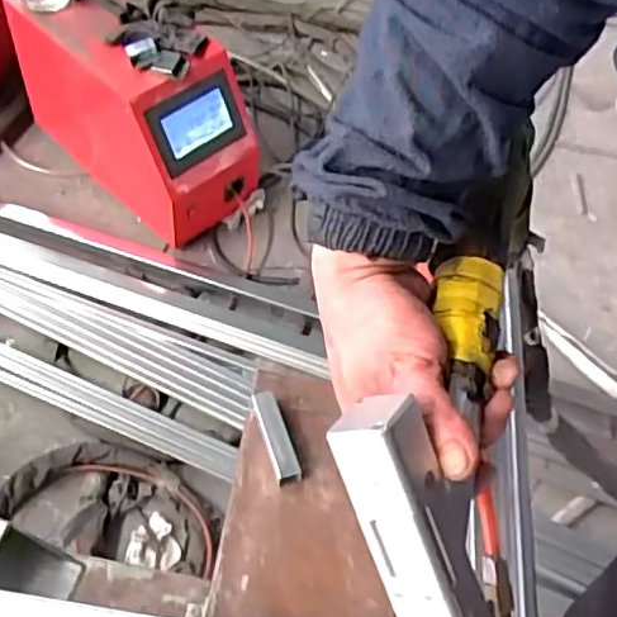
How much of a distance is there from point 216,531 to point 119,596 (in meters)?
0.632

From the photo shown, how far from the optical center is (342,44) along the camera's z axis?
2.005 m

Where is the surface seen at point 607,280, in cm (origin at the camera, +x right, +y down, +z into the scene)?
(65.3, -6.2, 165.2)

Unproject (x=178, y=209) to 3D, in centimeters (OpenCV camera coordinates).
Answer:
(-27.8, -21.0, 155.3)

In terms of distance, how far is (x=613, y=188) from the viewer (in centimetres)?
179.0

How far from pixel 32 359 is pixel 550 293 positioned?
1.091 meters

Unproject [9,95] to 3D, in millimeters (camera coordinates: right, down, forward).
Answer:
(-752, -535, 1802)

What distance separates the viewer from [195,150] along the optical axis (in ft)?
4.922

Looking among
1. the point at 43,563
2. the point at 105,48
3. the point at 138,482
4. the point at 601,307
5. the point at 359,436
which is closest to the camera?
the point at 359,436

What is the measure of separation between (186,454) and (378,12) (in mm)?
1072

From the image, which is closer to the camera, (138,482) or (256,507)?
(256,507)

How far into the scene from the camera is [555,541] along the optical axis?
51.19 inches

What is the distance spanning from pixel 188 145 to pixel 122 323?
388 millimetres

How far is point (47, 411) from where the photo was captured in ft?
4.519

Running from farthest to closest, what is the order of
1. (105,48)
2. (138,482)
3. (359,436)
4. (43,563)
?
1. (105,48)
2. (138,482)
3. (43,563)
4. (359,436)

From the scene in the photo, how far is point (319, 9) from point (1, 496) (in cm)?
159.3

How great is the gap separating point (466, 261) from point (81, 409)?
1076mm

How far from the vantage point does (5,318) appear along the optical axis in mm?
1483

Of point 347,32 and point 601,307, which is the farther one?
point 347,32

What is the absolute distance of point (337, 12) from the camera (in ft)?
6.952

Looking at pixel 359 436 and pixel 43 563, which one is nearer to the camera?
pixel 359 436

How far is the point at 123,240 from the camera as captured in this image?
62.00 inches

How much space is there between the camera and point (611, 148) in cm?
189.9
